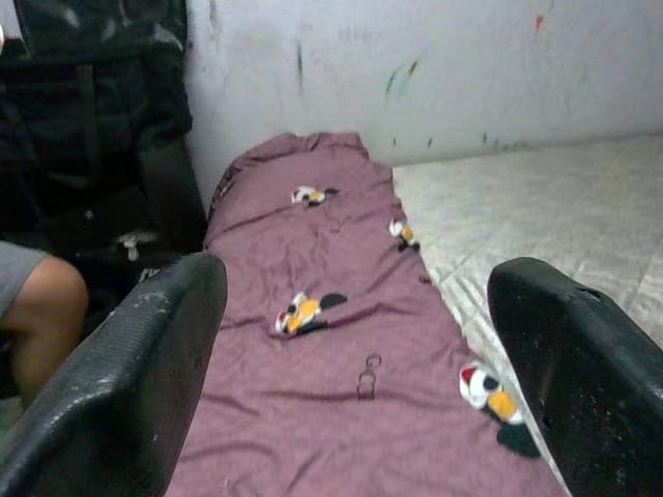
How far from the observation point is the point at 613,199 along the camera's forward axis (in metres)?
0.996

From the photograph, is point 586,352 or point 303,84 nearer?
point 586,352

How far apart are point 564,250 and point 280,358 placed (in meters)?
0.592

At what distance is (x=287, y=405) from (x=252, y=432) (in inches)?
2.25

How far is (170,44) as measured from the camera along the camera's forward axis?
3.247 ft

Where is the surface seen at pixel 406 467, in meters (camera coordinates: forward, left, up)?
(0.441, -0.076, -0.231)

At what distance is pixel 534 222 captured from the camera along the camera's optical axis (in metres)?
0.938

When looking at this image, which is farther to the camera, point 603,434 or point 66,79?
point 66,79

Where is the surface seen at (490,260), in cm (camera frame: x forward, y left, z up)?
(82.2, -30.5, -2.5)

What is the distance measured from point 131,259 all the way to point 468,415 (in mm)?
908

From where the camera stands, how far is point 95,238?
1.038 metres

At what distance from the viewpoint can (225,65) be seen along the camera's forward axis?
1.217m

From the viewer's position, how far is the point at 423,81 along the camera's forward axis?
4.207 ft

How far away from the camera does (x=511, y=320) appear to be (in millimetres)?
92

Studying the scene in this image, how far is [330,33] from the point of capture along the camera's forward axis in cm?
120.7

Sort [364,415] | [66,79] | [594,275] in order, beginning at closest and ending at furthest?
[364,415], [594,275], [66,79]

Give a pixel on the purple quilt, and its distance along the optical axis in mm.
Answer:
(322, 353), 620 mm

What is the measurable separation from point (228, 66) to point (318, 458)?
1.106 m
